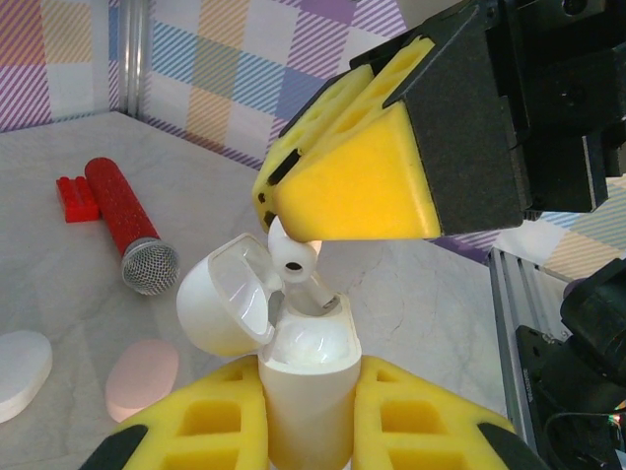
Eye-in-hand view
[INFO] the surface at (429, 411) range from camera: 6.7 cm
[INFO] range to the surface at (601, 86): 10.0 cm
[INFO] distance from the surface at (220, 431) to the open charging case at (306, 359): 2.0 cm
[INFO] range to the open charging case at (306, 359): 7.5 cm
